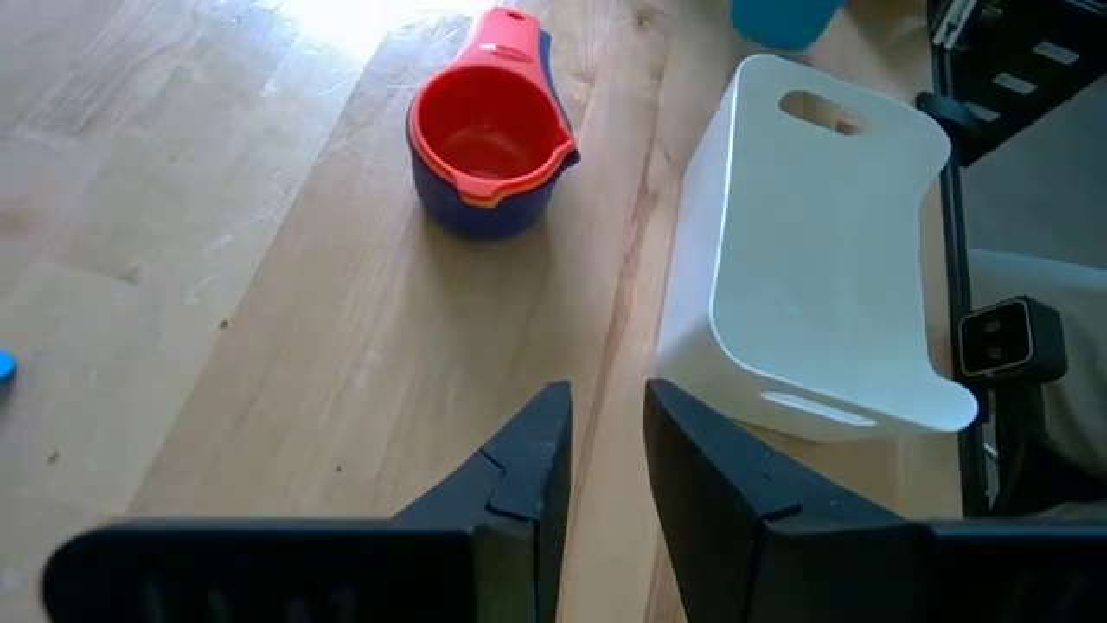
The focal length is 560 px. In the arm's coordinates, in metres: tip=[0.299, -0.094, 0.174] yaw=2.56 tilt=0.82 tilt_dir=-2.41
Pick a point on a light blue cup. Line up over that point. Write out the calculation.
Light blue cup: at (782, 25)
Where the gripper would land: (482, 511)
Gap right in the image ≈ 0.197 m
Gap up in the image ≈ 0.344 m
Image right, in the arm's axes = (cos(yaw), sin(yaw)) = (cos(2.56), sin(2.56)) = (-0.836, 0.549)
Image up, in the arm's axes = (-sin(yaw), cos(yaw)) = (-0.549, -0.836)
Move = gap right · image right + gap up · image up = 0.197 · (-0.836, 0.549) + 0.344 · (-0.549, -0.836) = (-0.354, -0.179) m
New position = tip + move = (0.299, -0.094) + (-0.354, -0.179) = (-0.055, -0.273) m
Distance to move = √((-0.354)² + (-0.179)²) = 0.397 m
Lined up already (within 0.02 m)? 0.397 ≥ 0.02, so no
